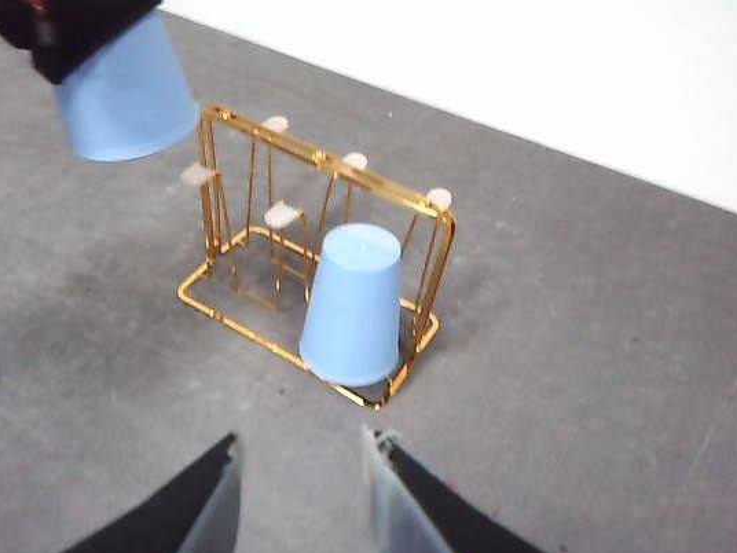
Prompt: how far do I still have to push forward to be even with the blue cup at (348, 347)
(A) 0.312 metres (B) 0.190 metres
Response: A

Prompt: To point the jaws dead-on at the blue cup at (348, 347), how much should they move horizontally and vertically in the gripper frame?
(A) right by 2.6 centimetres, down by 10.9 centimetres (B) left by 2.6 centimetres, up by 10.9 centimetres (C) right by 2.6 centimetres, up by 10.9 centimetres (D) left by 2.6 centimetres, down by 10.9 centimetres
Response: A

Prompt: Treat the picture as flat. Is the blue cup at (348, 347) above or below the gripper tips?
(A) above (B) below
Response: A

